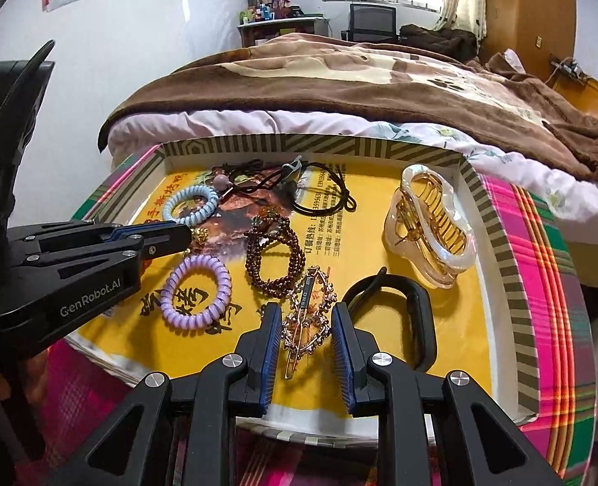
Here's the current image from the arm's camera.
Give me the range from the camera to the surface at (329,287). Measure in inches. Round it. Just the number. 5
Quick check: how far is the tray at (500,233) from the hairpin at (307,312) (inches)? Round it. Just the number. 6
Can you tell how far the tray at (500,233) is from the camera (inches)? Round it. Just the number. 5
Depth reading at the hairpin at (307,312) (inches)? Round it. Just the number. 5
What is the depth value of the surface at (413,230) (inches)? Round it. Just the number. 6
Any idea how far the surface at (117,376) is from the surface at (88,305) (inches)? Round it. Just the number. 2
